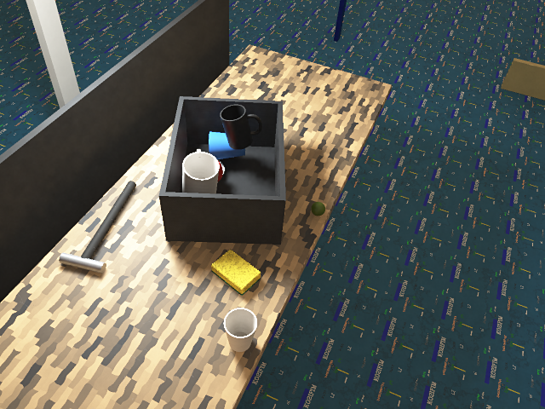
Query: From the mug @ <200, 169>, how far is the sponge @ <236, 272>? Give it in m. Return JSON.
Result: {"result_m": 0.30}
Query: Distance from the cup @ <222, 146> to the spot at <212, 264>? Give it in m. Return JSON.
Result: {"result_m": 0.37}
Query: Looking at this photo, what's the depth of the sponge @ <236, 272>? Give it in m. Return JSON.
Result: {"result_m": 1.19}
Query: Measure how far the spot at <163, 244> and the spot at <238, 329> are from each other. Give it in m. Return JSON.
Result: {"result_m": 0.32}
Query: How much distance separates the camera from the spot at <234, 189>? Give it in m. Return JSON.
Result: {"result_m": 1.41}
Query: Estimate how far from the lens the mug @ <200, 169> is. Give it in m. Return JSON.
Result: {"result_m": 1.31}
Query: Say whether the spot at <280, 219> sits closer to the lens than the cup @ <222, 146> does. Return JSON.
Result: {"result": true}
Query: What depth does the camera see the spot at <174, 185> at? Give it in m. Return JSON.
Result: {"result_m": 1.29}
